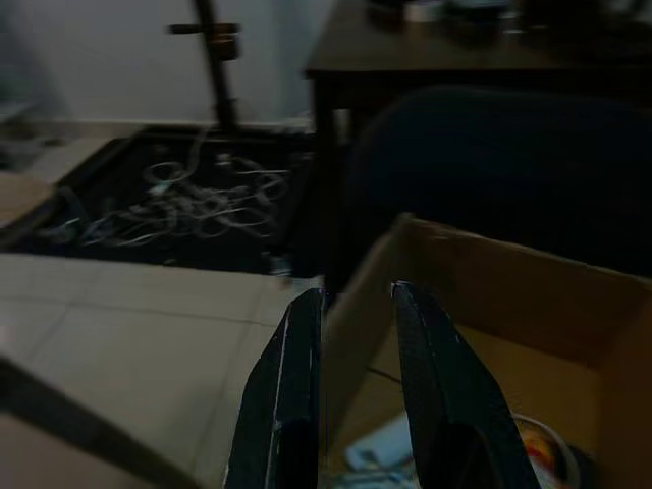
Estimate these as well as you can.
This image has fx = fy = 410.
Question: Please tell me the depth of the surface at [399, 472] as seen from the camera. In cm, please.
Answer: 45.4 centimeters.

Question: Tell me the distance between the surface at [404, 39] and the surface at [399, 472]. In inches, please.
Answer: 30.0 inches.

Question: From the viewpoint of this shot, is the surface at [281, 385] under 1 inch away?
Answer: No.

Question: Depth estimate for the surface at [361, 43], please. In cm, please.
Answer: 82.5 centimeters.

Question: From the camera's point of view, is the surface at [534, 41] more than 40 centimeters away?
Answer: Yes.

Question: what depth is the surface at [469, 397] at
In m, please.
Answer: 0.069 meters.

